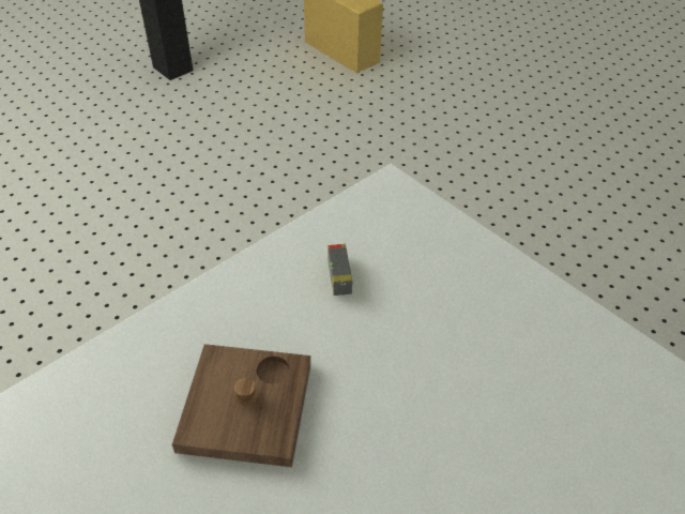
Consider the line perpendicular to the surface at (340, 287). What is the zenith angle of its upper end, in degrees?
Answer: 89
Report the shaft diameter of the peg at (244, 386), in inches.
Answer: 0.7
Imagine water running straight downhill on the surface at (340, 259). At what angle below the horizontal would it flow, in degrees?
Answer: 0
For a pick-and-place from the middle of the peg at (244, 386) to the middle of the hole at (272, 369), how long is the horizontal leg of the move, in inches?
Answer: 1.4
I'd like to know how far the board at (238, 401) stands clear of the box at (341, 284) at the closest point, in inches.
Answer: 3.4
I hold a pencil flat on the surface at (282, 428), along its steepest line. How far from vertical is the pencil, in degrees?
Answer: 90
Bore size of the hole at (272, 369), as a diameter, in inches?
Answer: 1.2
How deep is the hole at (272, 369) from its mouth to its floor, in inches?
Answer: 0.3
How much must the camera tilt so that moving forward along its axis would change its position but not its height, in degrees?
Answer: 47
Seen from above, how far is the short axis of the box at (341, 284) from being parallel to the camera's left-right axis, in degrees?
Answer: 8
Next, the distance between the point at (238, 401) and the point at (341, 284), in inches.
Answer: 6.4
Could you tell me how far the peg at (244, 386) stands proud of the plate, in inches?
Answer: 0.6
